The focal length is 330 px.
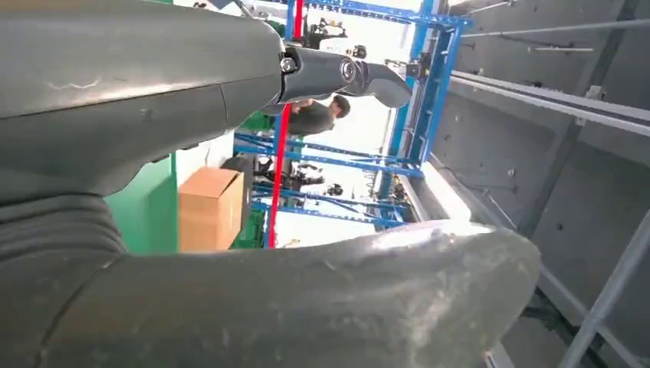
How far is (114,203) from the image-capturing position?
55.4 cm
